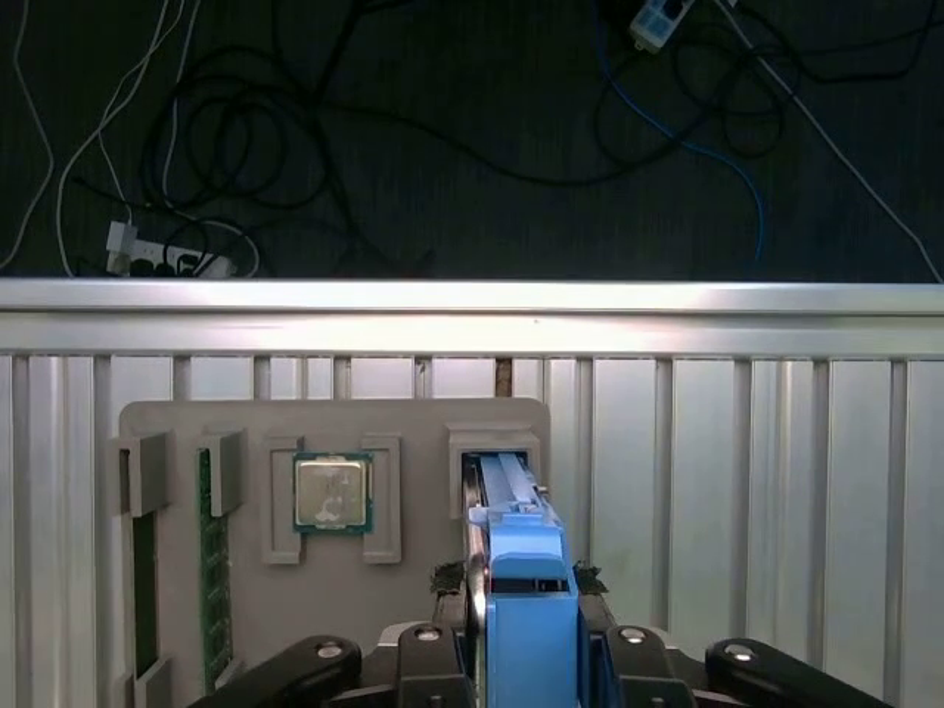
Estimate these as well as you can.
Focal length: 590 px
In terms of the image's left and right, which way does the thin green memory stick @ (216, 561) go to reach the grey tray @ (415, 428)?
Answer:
right
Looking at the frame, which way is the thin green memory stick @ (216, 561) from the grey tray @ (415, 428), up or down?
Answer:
down
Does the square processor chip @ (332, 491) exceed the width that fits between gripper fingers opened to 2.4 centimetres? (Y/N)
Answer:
Y
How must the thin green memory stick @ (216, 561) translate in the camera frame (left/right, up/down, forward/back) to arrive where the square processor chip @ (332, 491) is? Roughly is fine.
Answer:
right: 5 centimetres, up: 3 centimetres, forward: 0 centimetres
